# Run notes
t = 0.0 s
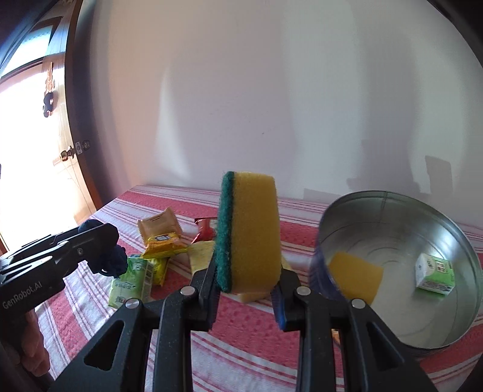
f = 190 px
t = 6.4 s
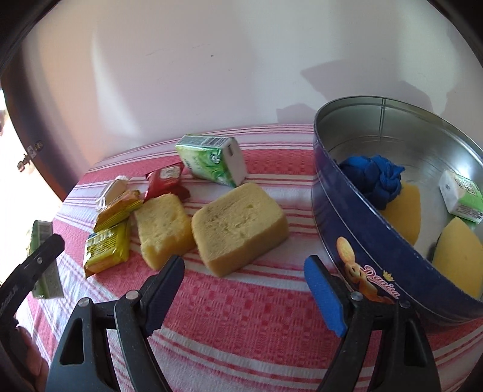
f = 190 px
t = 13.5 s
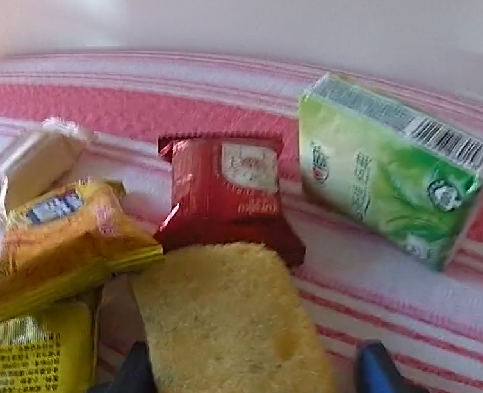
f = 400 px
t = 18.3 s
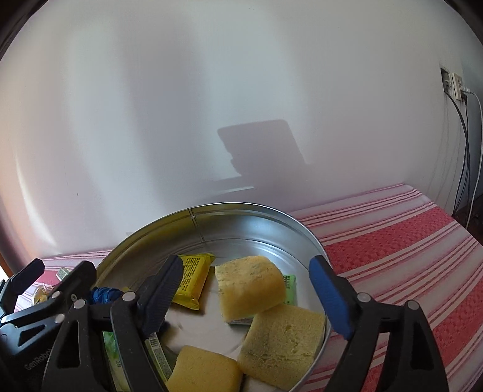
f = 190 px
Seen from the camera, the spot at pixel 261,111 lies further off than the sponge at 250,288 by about 6.2 inches.
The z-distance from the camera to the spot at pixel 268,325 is 4.2 inches.
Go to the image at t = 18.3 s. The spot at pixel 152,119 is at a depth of 10.5 inches.
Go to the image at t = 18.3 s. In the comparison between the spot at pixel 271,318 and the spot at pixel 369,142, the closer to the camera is the spot at pixel 271,318.
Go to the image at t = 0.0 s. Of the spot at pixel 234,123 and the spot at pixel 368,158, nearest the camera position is the spot at pixel 368,158.
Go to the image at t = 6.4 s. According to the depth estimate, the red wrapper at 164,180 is 7.5 inches from the camera.
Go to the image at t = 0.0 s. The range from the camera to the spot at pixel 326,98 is 10.3 inches.
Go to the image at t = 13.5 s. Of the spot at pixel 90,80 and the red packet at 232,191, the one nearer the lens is the red packet at 232,191.
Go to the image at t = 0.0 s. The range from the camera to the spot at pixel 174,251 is 9.2 inches.
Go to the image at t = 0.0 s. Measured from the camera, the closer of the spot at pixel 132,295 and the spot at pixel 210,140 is the spot at pixel 132,295.
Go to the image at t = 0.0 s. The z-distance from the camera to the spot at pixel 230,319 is 6.9 inches.
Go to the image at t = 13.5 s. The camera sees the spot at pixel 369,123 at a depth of 4.9 inches.
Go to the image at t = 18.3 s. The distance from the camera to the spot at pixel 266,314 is 4.5 inches.
